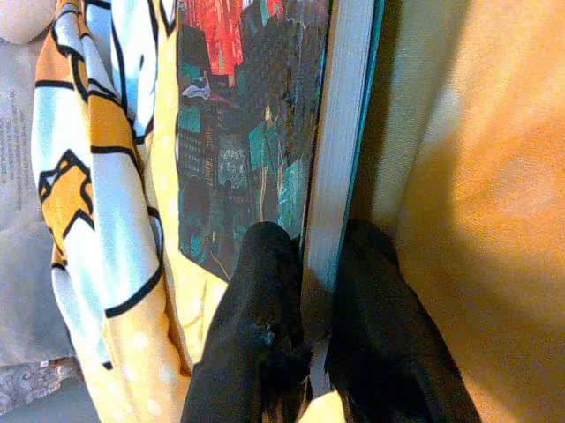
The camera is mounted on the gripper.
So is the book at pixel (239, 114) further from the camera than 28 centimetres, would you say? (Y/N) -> N
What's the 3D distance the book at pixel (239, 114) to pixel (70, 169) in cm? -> I get 23.1 centimetres.
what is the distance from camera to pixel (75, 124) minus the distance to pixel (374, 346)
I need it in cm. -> Approximately 23.8 centimetres.
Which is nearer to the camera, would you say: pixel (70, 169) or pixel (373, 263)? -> Going with pixel (373, 263).
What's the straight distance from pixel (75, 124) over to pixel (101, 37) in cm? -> It comes to 7.8 centimetres.
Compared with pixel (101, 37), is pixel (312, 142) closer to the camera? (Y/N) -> Y
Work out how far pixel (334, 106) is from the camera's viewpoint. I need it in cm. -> I'd say 6.9 centimetres.
